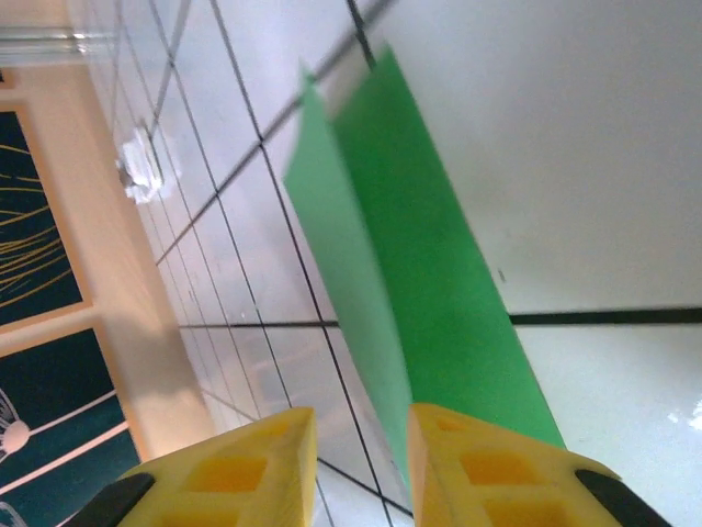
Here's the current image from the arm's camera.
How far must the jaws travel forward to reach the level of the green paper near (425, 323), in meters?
The green paper near (425, 323) is 0.064 meters ahead.
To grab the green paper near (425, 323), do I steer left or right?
The green paper near (425, 323)? right.
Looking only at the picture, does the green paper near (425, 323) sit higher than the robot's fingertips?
Yes.
